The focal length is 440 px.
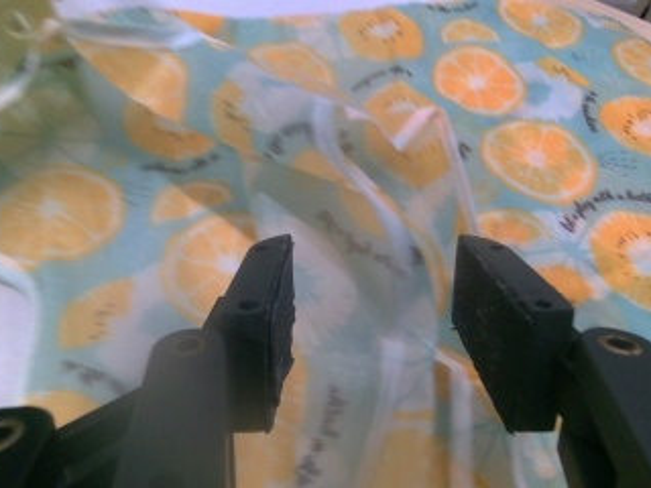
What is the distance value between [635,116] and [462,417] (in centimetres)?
18.1

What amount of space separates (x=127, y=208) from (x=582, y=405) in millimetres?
163

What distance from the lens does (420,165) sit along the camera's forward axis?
0.173 m

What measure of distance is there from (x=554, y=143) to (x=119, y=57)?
0.196 m

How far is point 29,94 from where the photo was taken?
0.175 m

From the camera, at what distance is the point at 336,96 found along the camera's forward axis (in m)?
0.204

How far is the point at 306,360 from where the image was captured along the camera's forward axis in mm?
145

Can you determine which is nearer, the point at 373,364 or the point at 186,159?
the point at 373,364

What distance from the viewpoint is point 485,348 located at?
86mm

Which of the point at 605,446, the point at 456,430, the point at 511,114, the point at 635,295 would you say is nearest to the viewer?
the point at 605,446

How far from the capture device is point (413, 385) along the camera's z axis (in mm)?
138

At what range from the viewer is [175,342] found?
7.0 centimetres

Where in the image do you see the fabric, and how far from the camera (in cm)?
[556, 153], 19.7 cm

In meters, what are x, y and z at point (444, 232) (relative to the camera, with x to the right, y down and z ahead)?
(0.044, -0.004, 0.163)

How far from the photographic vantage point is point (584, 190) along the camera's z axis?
187 mm

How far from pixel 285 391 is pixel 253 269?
0.067 metres

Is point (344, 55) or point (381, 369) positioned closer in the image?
point (381, 369)

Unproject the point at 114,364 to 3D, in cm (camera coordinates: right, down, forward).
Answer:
(-6.6, 3.8, 14.1)
